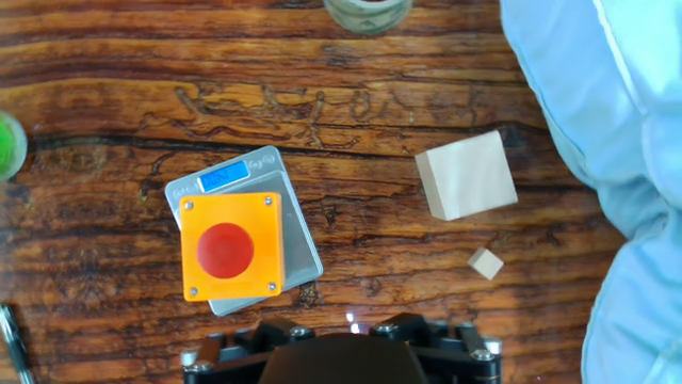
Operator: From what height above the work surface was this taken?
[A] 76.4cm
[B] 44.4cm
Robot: B
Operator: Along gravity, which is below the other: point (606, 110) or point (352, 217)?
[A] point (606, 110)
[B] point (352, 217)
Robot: B
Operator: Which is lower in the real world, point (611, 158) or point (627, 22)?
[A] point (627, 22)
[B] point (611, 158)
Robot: B
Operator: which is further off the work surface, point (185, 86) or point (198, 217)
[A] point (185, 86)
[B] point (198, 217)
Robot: B
